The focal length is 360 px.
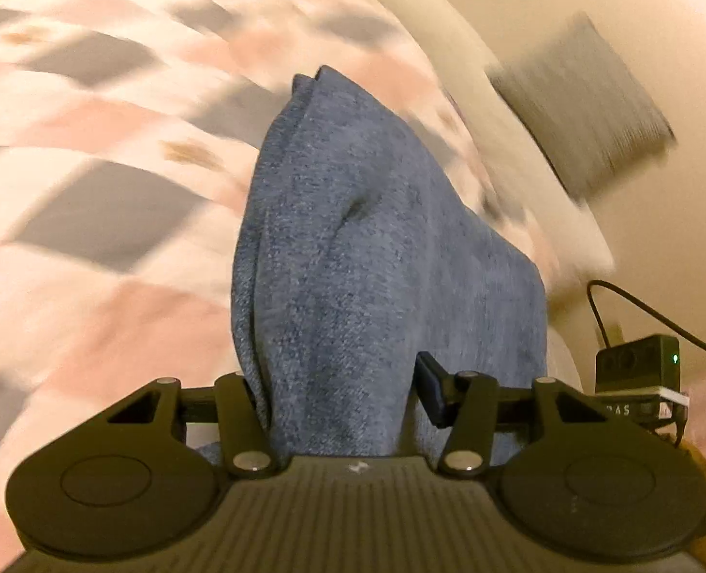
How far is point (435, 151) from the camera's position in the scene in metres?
0.566

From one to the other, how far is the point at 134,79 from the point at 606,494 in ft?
1.813

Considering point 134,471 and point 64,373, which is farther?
point 64,373

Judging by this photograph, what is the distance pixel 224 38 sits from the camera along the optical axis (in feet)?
1.568

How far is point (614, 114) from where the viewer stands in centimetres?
71.2

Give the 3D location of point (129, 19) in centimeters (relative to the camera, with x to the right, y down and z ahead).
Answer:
(-35.9, -41.8, 36.7)

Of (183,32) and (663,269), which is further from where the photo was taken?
(663,269)

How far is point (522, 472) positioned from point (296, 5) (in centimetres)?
71.6

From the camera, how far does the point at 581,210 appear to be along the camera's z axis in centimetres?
83.9

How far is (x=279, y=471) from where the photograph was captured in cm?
6.4

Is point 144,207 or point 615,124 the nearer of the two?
point 144,207

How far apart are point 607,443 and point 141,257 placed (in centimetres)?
35.4

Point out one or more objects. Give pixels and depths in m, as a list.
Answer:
- bedspread [99, 155]: 0.295 m
- grey cushion [588, 102]: 0.736 m

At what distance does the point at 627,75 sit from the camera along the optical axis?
0.653 m

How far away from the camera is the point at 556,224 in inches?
32.41

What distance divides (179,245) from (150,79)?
0.260 meters

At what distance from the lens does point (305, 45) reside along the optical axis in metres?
0.493

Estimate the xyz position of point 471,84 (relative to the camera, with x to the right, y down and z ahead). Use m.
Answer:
(0.325, -0.553, 0.843)
